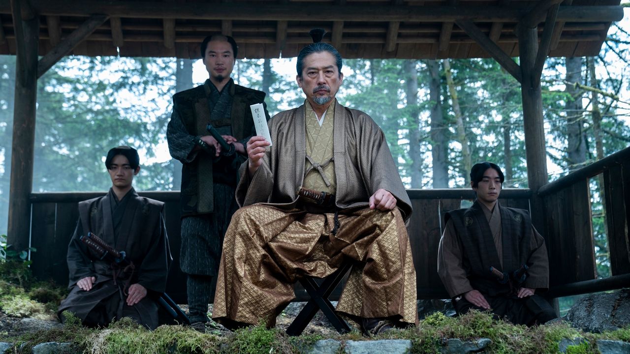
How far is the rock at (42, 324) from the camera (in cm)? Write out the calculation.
Edges: (16, 325), (63, 325)
Actual span: about 36.1 cm
Span in pixels = 63 - 16 = 47 px
Focal length: about 640 px
Depth = focal length * actual span / span in pixels = 640 * 36.1 / 47 = 491.6 cm
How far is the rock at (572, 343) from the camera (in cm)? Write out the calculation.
Edges: (559, 351), (584, 338)
Actual span: about 14.2 cm
Span in pixels = sqrt((584 - 559)^2 + (351 - 338)^2) = 28 px
Depth = focal length * actual span / span in pixels = 640 * 14.2 / 28 = 324.6 cm
